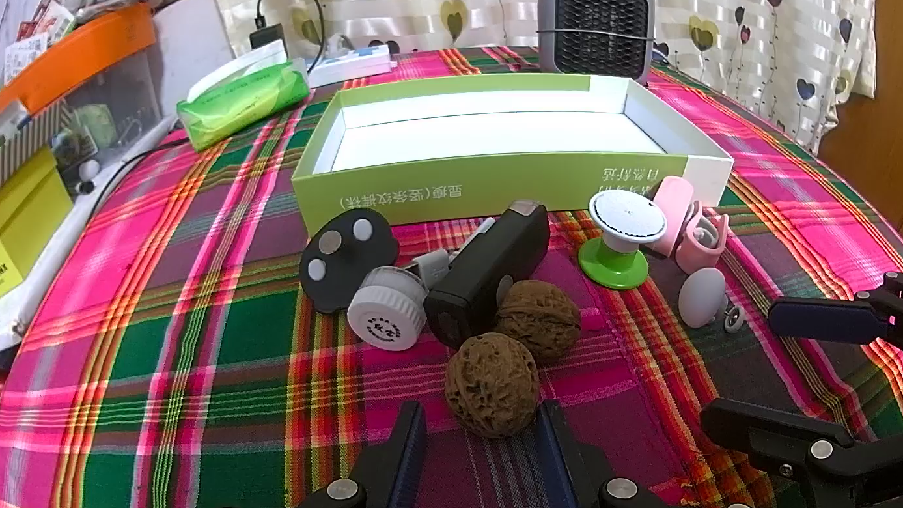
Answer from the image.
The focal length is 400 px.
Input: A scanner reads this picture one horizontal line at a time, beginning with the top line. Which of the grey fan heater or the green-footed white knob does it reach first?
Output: The grey fan heater
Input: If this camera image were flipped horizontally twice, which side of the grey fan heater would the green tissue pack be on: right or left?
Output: Left
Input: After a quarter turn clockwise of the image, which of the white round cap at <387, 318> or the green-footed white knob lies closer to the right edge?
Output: The green-footed white knob
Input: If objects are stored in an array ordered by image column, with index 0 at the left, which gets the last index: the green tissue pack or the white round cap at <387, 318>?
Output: The white round cap
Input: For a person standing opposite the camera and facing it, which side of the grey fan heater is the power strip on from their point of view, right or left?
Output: Right
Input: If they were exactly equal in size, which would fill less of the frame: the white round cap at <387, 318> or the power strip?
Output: The power strip
